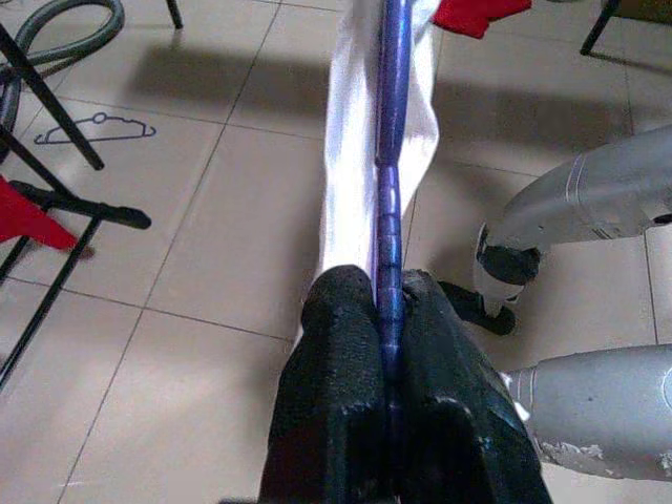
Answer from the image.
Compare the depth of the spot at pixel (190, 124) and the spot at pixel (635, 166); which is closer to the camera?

The spot at pixel (635, 166)

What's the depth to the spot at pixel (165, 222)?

About 102.5 centimetres

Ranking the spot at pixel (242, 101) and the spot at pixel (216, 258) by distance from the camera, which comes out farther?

The spot at pixel (242, 101)

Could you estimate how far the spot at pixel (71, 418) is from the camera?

About 85.4 centimetres

